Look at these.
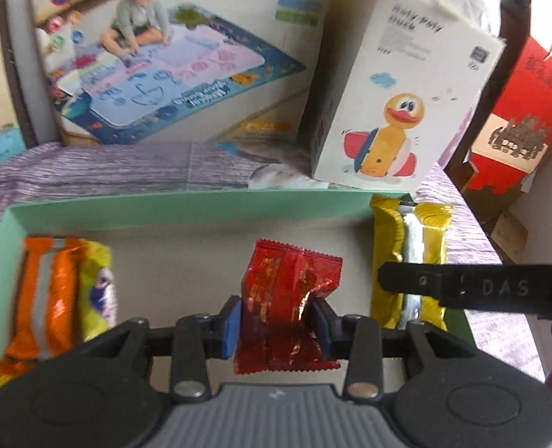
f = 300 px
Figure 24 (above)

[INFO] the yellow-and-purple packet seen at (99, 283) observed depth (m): 0.194
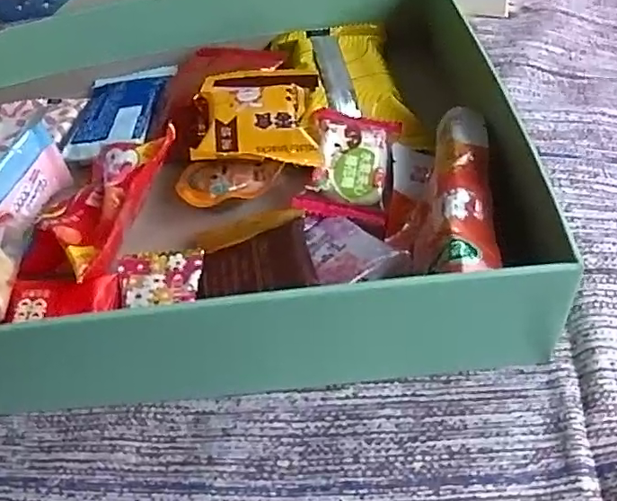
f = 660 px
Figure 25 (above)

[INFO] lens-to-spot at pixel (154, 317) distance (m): 0.207
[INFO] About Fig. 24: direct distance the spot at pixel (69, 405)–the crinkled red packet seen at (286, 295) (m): 0.109
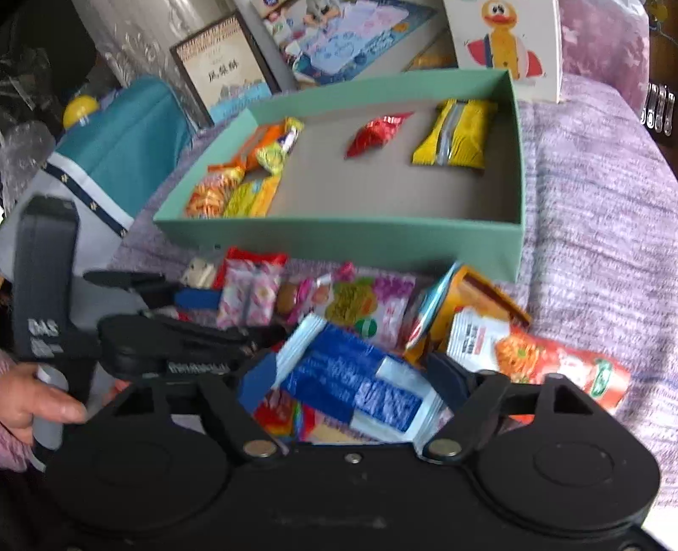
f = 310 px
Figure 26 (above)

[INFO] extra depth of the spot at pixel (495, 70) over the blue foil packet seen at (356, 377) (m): 0.099
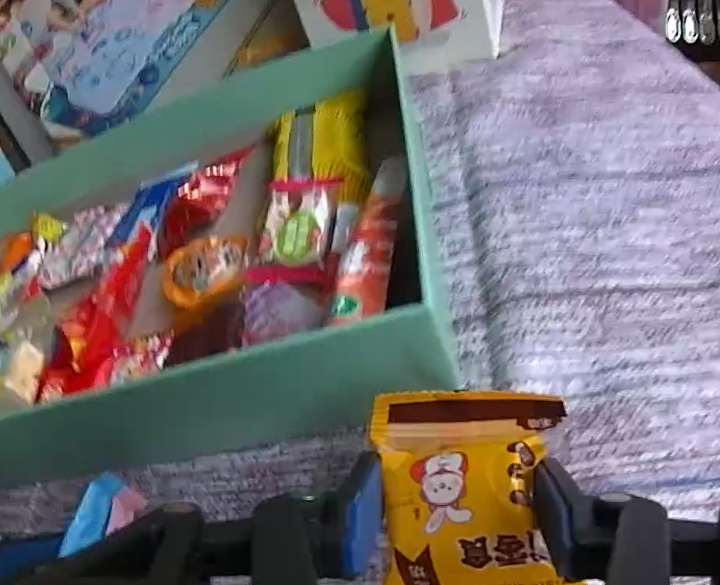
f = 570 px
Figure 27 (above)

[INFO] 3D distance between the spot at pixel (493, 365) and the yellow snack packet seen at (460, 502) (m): 0.096
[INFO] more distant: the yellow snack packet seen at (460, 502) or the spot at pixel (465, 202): spot at pixel (465, 202)
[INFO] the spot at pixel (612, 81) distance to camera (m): 0.331
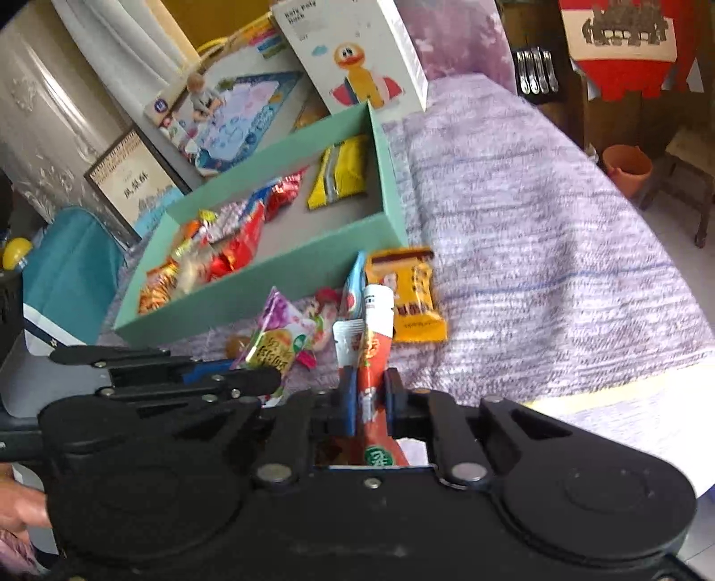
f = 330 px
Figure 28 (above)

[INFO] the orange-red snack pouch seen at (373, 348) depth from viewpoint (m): 0.141
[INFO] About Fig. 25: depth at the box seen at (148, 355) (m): 0.224
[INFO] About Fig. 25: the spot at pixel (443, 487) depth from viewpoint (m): 0.217
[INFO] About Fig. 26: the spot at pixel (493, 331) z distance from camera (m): 0.154
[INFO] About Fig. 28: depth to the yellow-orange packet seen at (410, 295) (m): 0.221
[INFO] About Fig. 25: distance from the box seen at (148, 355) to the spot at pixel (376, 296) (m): 0.081
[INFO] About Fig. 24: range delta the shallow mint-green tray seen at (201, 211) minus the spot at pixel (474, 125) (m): -0.349
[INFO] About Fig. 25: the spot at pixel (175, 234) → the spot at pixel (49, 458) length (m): 0.116
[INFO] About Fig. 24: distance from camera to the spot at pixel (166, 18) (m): 0.217
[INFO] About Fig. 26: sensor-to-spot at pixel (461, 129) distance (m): 0.266
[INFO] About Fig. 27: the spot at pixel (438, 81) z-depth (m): 0.384
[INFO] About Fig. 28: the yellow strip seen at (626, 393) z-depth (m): 0.151
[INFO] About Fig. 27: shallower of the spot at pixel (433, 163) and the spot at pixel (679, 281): spot at pixel (679, 281)
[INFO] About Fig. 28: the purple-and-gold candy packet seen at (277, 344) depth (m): 0.213
